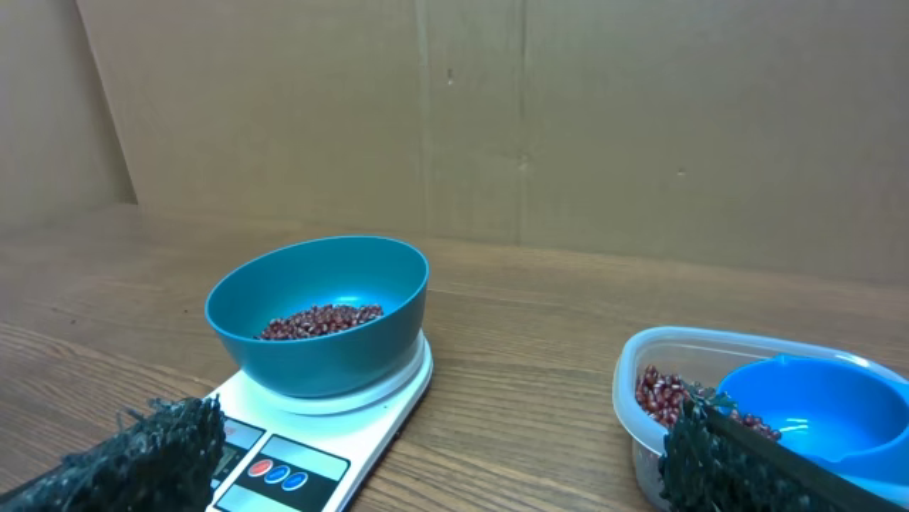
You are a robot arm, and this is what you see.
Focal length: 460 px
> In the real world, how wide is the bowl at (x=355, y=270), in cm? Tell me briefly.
About 13.7 cm.
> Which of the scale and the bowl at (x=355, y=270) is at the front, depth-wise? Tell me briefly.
The scale is closest.
